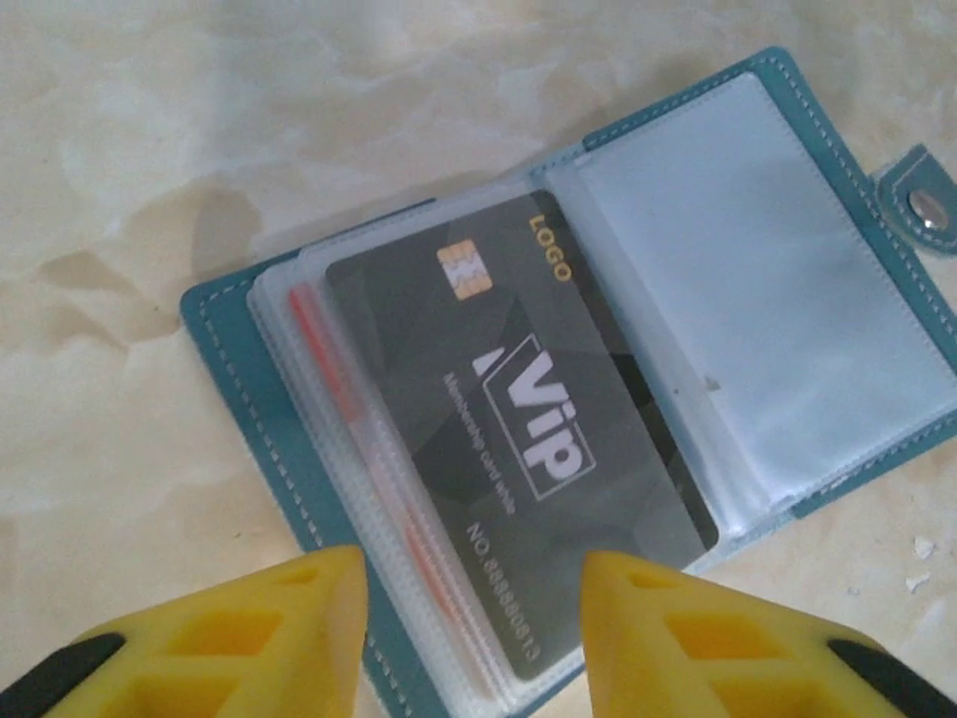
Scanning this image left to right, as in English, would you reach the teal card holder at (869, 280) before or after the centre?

after

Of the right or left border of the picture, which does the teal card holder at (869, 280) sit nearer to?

right

